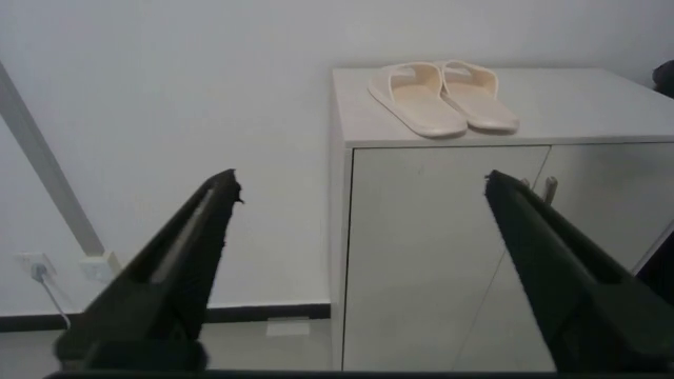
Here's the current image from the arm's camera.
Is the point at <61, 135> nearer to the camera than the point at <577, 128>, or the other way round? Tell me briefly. The point at <577, 128> is nearer the lens.
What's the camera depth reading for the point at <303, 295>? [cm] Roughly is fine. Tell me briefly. About 103cm.
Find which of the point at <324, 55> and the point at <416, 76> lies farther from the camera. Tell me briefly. The farther one is the point at <324, 55>.
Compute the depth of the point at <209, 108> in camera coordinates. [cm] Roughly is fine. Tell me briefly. It's 68cm away.
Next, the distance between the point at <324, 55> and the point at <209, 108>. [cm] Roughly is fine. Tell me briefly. Estimated: 25cm.
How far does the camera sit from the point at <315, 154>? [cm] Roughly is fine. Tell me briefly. I'd estimate 76cm.
